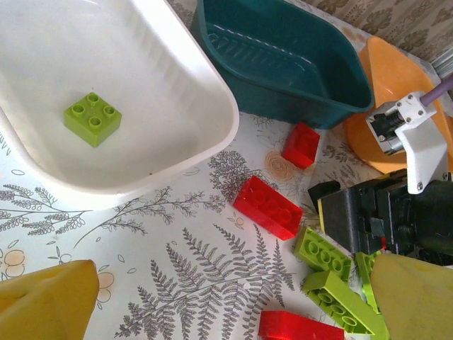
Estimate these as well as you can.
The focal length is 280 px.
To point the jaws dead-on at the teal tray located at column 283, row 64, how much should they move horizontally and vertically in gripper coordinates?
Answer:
right: 3.1in, then up: 1.4in
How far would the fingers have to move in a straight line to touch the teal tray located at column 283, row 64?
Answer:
roughly 15.1in
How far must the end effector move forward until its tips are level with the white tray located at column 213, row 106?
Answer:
roughly 7.3in
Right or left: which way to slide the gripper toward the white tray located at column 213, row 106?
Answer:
left
